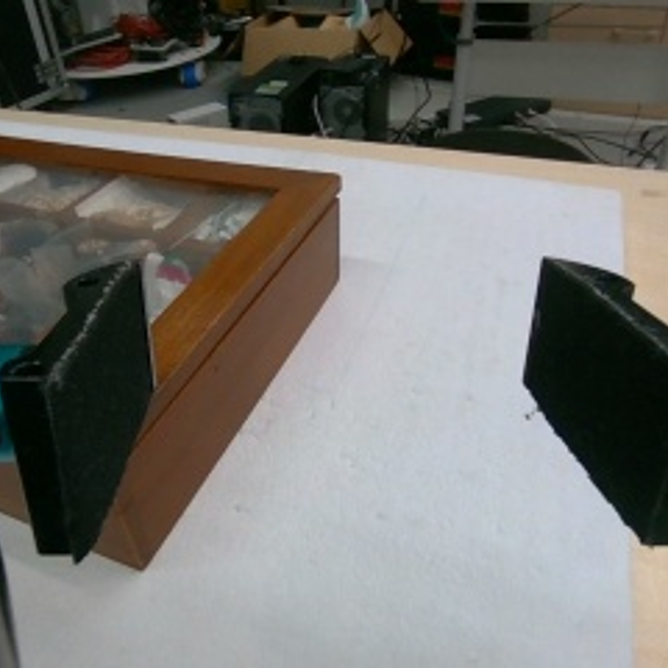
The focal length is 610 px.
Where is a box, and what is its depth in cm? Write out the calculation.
Location: (293, 32)
Opposite edges: (246, 41), (399, 29)
Size in the image = √((399 - 246)² + (41 - 29)²) = 153 px
Real size ≈ 63.2 cm
Depth = focal length × real size / size in the image = 610 × 63.2 / 153 = 252.0 cm
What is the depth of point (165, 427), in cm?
20.1
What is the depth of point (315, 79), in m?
1.768
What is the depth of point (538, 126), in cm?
222.8
